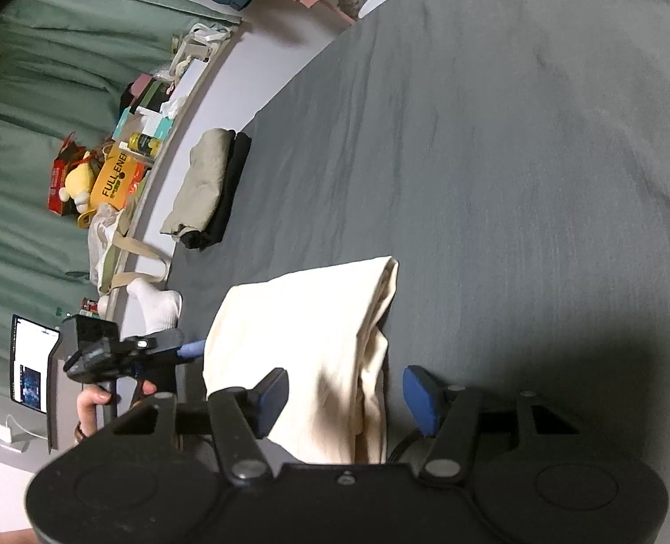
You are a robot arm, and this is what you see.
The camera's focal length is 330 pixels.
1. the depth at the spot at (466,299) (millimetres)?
144 millimetres
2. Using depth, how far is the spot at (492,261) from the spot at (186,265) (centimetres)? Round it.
67 centimetres
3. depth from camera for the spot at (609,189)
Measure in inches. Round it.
4 inches
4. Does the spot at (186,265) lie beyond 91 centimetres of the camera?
no
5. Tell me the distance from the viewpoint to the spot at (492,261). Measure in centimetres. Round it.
14 centimetres
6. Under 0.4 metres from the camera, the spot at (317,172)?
yes
